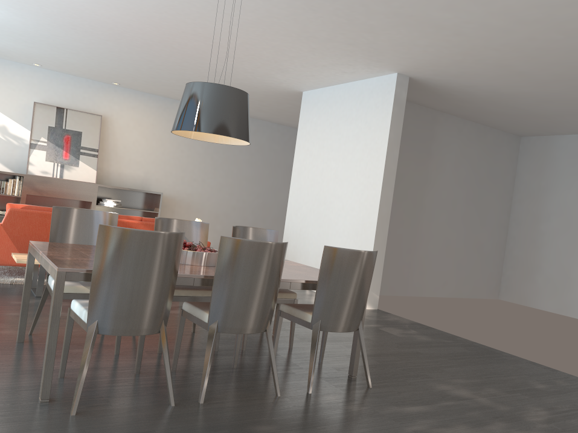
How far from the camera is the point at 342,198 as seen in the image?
772 centimetres

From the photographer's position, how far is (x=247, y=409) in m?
3.08

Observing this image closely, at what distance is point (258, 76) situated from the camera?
8318mm

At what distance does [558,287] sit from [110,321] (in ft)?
28.2

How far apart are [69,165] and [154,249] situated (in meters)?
8.05

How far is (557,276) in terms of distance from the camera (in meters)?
9.31

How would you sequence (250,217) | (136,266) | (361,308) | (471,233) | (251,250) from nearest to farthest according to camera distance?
(136,266) < (251,250) < (361,308) < (471,233) < (250,217)

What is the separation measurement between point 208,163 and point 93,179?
2572 millimetres

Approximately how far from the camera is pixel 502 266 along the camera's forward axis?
10218 millimetres

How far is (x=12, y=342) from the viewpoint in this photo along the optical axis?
3.76 m

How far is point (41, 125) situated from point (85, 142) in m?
0.80

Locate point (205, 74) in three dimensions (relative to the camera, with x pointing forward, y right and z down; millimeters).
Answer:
(8656, -1353, -2290)

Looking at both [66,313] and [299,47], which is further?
[299,47]

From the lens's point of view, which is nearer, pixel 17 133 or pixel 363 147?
pixel 363 147

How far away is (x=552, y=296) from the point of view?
9346 millimetres

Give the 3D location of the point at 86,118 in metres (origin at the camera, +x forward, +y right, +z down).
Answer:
(10.30, -3.88, -1.87)

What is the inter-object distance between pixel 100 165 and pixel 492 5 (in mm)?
8234

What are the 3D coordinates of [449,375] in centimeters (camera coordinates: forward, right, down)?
(438, 132, 130)

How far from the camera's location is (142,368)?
11.7 ft

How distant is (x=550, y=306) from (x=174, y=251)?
8.39m

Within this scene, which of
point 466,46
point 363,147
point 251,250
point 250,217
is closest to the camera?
point 251,250

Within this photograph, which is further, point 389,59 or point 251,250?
point 389,59

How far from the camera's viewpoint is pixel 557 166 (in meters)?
9.52
